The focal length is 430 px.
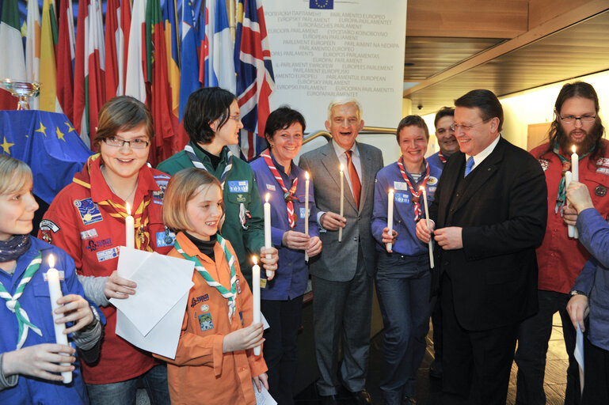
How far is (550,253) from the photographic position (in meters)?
2.67

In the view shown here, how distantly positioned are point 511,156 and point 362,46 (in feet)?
9.48

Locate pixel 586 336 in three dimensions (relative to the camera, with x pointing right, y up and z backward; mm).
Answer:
(1365, -650, -2096)

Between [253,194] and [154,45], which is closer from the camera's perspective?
[253,194]

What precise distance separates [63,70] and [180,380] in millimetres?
3296

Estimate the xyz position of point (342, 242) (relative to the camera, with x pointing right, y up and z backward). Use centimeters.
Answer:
(28, -29, -316)

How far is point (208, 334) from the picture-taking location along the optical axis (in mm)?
1770

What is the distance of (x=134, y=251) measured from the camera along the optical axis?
152cm

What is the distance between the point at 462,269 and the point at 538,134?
1374cm

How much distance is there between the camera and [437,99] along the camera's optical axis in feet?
51.2

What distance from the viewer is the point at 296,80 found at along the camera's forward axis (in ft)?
15.8

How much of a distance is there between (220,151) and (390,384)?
6.56 ft

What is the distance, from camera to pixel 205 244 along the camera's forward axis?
1.86m

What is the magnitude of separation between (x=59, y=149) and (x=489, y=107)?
8.29 ft

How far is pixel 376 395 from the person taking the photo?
3486 mm

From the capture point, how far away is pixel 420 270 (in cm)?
303

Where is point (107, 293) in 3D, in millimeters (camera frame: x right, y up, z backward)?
(-708, -326, -1555)

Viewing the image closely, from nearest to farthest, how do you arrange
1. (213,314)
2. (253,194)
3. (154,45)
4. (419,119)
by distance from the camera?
1. (213,314)
2. (253,194)
3. (419,119)
4. (154,45)

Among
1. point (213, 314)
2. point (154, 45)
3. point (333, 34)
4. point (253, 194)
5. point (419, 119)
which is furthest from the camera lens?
point (333, 34)

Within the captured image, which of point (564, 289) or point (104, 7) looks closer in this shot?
point (564, 289)

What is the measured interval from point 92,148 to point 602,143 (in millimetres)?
3953

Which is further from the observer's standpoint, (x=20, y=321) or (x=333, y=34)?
(x=333, y=34)

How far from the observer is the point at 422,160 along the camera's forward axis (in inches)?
127
